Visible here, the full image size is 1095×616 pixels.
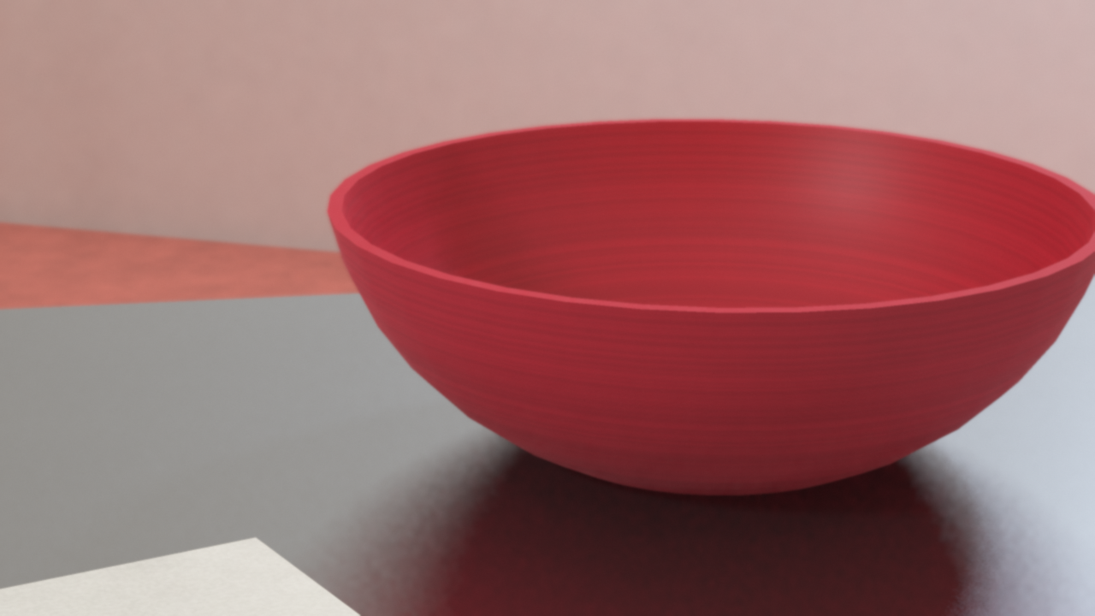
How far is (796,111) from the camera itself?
3418 millimetres

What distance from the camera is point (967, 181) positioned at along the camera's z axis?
600 millimetres

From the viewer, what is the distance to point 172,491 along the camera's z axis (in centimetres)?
53.4

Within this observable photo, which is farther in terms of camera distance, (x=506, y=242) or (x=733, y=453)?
(x=506, y=242)

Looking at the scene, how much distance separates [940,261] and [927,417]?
3.85 inches

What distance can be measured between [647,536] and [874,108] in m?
2.917

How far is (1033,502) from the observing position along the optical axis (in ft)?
1.742

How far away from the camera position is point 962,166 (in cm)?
60.1

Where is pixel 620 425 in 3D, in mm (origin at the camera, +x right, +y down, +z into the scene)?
(14, 22, 499)

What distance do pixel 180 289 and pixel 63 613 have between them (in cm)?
314.8

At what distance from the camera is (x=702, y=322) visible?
0.478m

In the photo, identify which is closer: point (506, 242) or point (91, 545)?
point (91, 545)

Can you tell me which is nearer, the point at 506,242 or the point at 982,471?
the point at 982,471

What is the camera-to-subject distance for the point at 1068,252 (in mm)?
558

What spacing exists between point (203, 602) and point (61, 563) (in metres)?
0.138

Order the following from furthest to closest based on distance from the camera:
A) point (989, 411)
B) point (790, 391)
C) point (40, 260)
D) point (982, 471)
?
point (40, 260), point (989, 411), point (982, 471), point (790, 391)

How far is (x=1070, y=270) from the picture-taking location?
1.668ft

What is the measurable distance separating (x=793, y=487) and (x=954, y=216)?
0.101 meters

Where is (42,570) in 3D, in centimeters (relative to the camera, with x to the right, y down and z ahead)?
(-9.4, 4.9, 49.4)

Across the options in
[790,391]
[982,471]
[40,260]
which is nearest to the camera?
[790,391]

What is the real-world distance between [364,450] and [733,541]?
0.295ft

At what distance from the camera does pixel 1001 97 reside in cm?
333.5

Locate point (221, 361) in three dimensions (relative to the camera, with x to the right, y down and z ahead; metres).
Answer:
(-0.075, 0.012, 0.617)
